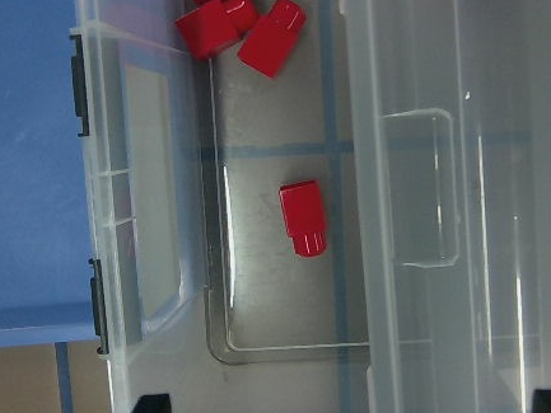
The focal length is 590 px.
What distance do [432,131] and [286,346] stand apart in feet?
0.72

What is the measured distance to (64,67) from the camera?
487mm

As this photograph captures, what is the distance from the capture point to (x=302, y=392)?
51.3 cm

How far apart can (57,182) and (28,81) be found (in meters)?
0.09

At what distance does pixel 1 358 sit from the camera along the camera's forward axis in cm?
52.4

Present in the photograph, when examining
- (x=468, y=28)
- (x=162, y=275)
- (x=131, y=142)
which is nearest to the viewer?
(x=131, y=142)

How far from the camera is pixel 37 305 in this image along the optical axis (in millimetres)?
515

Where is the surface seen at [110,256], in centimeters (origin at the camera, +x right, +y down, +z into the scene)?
(-9.2, 2.7, 33.3)

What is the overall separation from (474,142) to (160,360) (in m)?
0.29

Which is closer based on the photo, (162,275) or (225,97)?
(162,275)

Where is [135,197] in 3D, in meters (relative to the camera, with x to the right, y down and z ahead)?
(-0.083, -0.005, 0.356)

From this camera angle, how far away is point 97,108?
0.32 meters

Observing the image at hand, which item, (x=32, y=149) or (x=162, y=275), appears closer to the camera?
(x=162, y=275)

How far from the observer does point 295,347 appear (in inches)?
20.03

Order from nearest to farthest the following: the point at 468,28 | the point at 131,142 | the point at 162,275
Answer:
the point at 131,142 < the point at 162,275 < the point at 468,28

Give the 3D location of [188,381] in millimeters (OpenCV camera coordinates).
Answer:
(-66, 135, 461)

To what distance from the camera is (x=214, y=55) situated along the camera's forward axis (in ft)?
1.56

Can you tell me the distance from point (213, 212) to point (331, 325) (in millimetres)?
139

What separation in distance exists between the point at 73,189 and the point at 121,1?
0.675 ft

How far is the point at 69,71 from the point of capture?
0.49m

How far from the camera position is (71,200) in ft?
1.64

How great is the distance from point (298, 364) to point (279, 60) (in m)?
0.26
